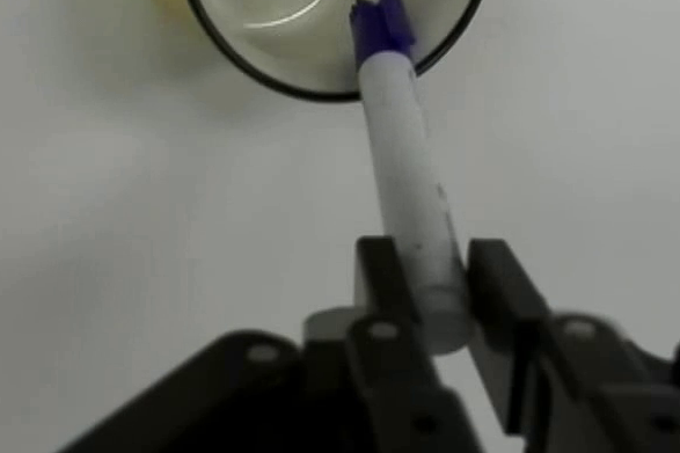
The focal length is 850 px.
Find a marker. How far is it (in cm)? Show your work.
Pixel: (407, 160)
Endpoints: (374, 177), (433, 165)
Apparent span = √((433 - 374)² + (177 - 165)²) = 60 px
Physical span ≈ 1.3 cm
Depth = focal length × physical span / apparent span = 850 × 1.3 / 60 = 18.4 cm
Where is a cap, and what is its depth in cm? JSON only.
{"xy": [380, 26], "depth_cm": 23.0}
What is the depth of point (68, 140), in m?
0.299
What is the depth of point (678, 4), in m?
0.373
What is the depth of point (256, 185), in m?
0.328
